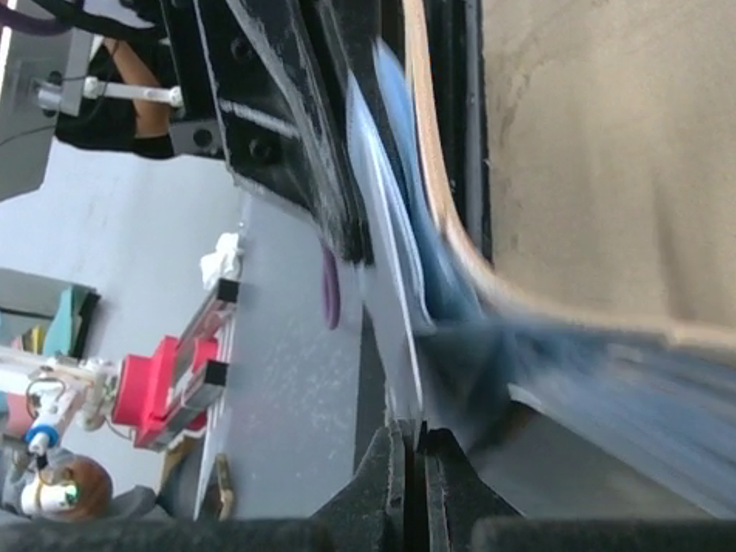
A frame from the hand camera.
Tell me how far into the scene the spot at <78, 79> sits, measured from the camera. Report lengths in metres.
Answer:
It's roughly 1.245 metres from the lens.
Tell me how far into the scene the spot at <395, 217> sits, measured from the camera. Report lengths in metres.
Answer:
It's roughly 0.141 metres from the lens.
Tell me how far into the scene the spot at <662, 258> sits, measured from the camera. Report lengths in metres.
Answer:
It's roughly 0.227 metres from the lens.
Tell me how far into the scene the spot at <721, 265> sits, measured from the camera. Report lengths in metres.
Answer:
It's roughly 0.203 metres from the lens.
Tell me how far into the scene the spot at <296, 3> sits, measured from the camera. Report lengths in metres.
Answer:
It's roughly 0.172 metres from the lens.
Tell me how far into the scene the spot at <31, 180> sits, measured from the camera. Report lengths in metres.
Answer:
It's roughly 1.384 metres from the lens.
